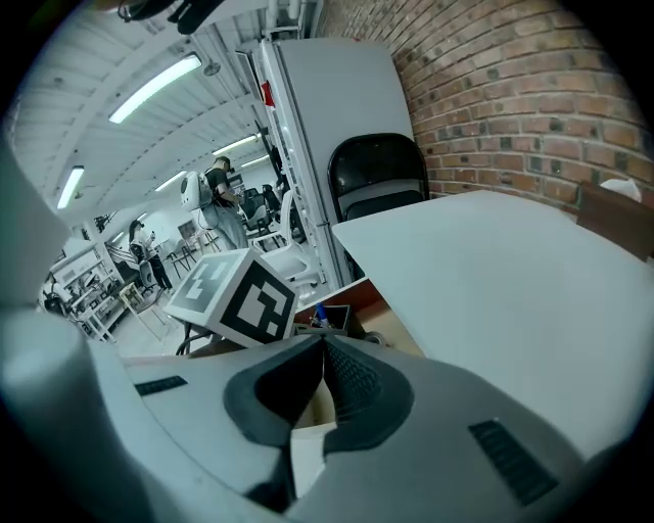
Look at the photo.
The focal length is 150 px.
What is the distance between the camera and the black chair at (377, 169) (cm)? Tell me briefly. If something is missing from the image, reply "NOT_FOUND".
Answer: The scene depth at the black chair at (377, 169) is 53.1cm.
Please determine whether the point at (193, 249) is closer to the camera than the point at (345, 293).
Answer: no
